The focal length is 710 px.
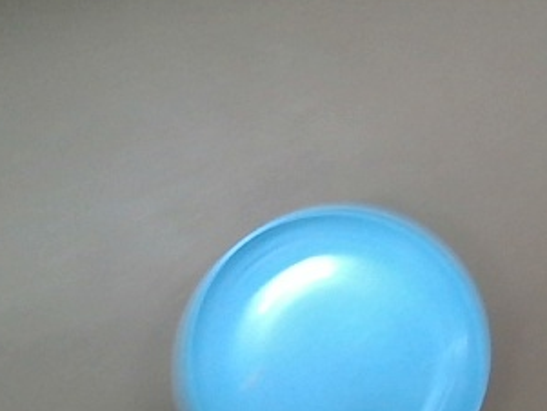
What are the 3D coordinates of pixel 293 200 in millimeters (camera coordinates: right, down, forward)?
(14, -2, 477)

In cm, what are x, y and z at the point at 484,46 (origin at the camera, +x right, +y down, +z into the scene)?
(14.8, -11.2, 49.3)

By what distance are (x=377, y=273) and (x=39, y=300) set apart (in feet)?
0.70

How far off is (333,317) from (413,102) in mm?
157

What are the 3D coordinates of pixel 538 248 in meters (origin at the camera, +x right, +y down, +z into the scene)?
(0.188, 0.029, 0.481)

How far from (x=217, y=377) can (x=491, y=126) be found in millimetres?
254

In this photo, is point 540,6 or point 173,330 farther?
point 540,6

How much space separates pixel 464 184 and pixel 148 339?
0.775ft

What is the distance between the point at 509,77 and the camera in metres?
0.49

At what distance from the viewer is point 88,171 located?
0.47m

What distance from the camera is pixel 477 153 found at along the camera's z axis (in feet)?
1.59

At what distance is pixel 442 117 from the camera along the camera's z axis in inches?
19.17

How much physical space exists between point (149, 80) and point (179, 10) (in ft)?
0.16

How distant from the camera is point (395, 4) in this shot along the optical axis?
1.619 feet

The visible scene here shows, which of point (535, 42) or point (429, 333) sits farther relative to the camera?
point (535, 42)

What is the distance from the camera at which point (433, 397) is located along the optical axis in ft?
1.51

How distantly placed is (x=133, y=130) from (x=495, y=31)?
0.26 m

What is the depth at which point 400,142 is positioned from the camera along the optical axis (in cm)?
48.4

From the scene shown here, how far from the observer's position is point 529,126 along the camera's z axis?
48.9 cm

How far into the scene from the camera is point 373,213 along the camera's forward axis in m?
0.46
